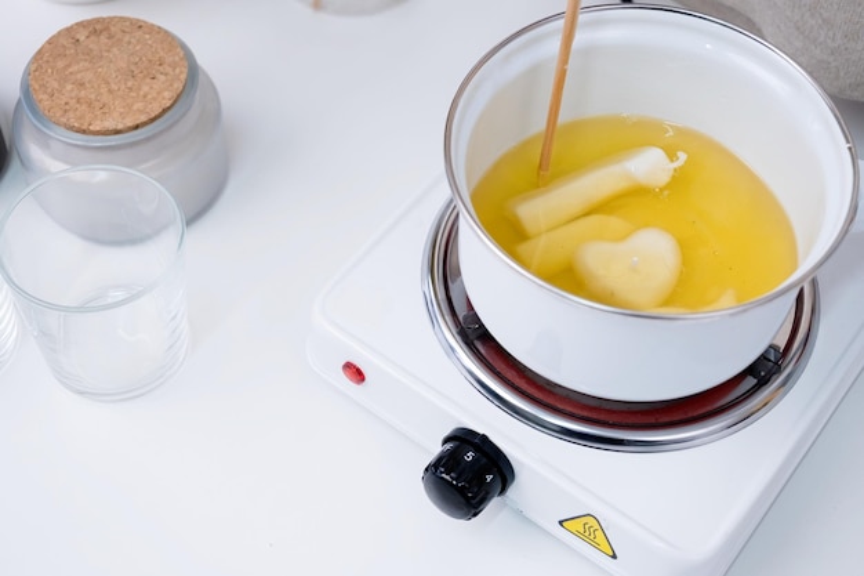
<question>I'm about to grab the cork lid seen at x=108, y=75. How wide is it?
[A] 8 centimetres
[B] 5 centimetres
[C] 12 centimetres</question>
<answer>[A]</answer>
<question>I'm about to grab the black control knob. How wide is it?
[A] 8 centimetres
[B] 16 centimetres
[C] 33 centimetres
[D] 4 centimetres</question>
<answer>[D]</answer>
<question>How long is it, the heart-shaped candle?
[A] 5 centimetres
[B] 10 centimetres</question>
<answer>[A]</answer>
<question>If you stretched a string from the glass jar with cork lid seen at x=123, y=108 straight to the black control knob seen at x=467, y=474, how long would it be?
[A] 24 centimetres
[B] 45 centimetres
[C] 82 centimetres</question>
<answer>[A]</answer>
<question>In the real world, how long is the glass jar with cork lid seen at x=123, y=108?
[A] 10 centimetres
[B] 35 centimetres
[C] 19 centimetres</question>
<answer>[A]</answer>
